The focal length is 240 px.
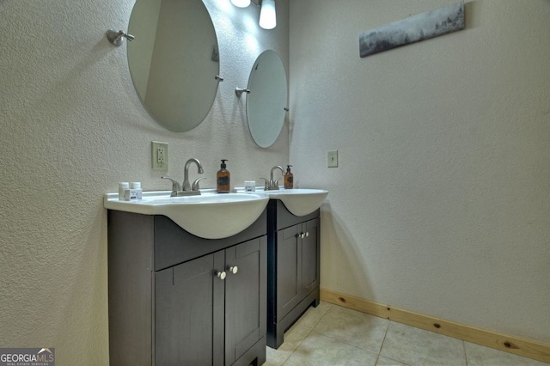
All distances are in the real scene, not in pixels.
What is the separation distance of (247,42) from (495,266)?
1860 mm

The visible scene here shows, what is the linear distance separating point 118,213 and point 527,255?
1802mm

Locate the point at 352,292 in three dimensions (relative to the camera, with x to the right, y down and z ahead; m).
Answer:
(0.52, 0.73, 1.63)

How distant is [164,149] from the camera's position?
107cm

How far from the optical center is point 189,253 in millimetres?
810

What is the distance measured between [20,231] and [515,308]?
2030 millimetres

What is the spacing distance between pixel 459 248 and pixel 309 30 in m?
1.72

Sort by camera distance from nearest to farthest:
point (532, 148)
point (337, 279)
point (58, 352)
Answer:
point (58, 352) → point (532, 148) → point (337, 279)

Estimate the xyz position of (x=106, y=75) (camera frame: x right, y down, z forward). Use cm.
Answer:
(-61, -39, 89)

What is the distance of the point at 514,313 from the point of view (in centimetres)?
120

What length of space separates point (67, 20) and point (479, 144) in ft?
5.95

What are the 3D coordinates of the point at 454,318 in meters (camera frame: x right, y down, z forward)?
(0.98, 0.74, 1.33)

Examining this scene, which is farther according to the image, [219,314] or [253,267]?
[253,267]

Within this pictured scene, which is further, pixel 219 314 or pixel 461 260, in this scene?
pixel 461 260

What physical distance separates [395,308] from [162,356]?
133 centimetres

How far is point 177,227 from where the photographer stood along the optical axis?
0.78 metres

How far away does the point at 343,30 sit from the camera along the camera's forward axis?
165 centimetres

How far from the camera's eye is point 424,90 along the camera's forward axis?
54.6 inches

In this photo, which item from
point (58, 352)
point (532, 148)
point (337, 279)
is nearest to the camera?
point (58, 352)

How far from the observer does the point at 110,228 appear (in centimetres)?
88

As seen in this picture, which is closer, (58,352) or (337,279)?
(58,352)

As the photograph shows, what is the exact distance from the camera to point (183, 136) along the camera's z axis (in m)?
1.17

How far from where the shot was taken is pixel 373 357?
117cm
